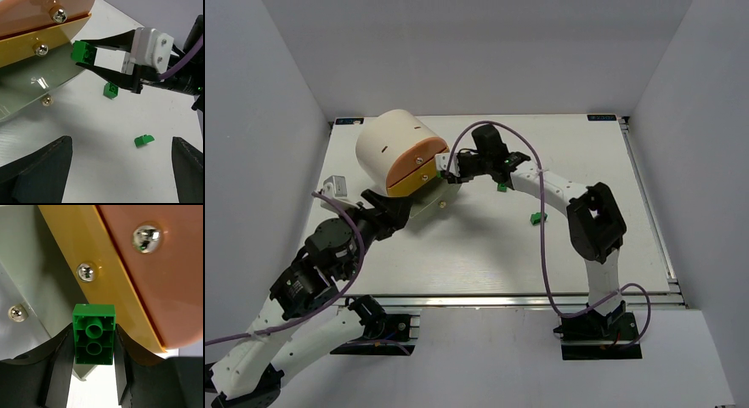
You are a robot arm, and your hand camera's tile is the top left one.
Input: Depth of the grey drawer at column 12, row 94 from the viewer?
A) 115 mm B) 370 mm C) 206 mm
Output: B
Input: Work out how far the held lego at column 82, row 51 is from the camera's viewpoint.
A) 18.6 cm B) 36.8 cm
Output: B
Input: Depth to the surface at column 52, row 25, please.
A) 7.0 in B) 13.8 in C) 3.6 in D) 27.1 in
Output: B
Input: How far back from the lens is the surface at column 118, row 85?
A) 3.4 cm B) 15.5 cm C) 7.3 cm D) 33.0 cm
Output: D
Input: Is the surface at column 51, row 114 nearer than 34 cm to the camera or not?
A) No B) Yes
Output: A
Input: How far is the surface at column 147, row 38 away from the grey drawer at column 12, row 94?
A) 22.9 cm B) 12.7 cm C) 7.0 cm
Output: A
